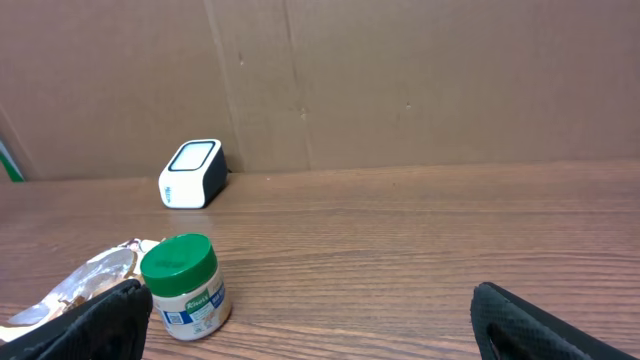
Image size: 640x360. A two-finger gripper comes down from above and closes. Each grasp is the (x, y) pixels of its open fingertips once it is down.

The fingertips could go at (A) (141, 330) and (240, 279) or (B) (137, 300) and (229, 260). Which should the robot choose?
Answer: B

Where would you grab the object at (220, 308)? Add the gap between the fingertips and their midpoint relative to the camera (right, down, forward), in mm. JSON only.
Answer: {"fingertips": [[138, 299], [227, 260]], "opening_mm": 86, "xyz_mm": [-129, 98, 317]}

